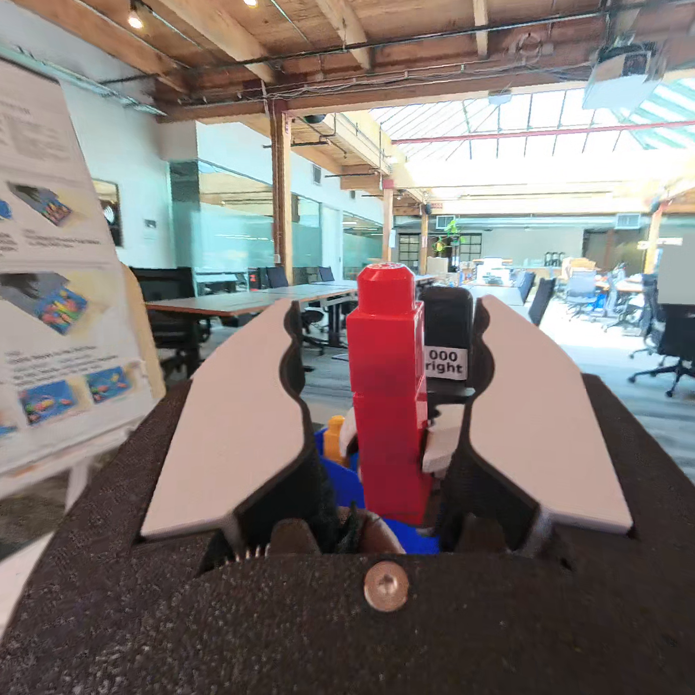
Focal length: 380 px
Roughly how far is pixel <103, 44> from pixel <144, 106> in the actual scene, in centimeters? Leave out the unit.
78.4
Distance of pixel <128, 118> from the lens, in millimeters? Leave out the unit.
4934
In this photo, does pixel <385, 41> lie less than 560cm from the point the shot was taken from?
yes
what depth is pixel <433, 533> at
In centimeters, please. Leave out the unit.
21.7
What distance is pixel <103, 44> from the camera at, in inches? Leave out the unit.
156.1
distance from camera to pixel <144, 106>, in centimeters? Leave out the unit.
473.3
